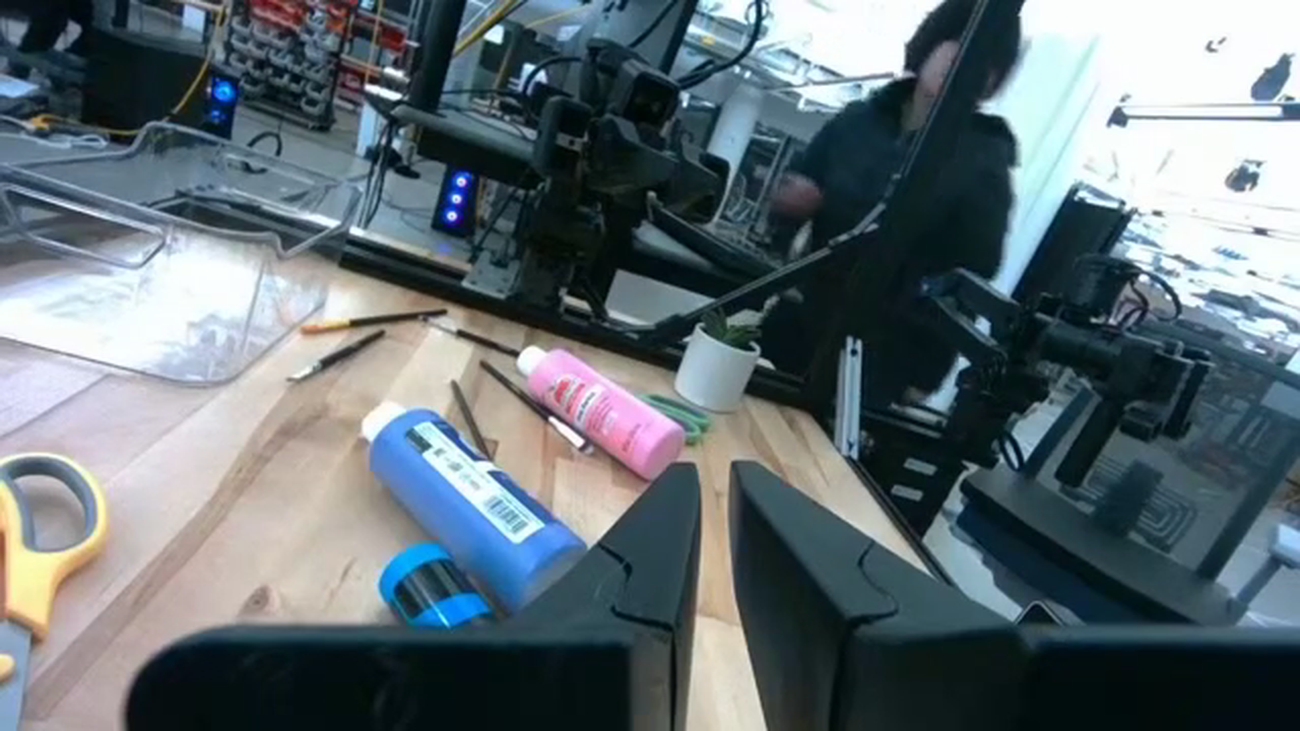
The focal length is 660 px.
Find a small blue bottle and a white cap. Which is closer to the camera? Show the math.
Small blue bottle: pixel (502, 537), depth ≈ 31.6 cm
White cap: pixel (535, 354), depth ≈ 57.0 cm
Depths: 31.6 < 57.0
Closer: small blue bottle
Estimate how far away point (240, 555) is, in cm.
29.9
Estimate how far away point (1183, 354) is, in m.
0.789
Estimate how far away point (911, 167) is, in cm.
72.3
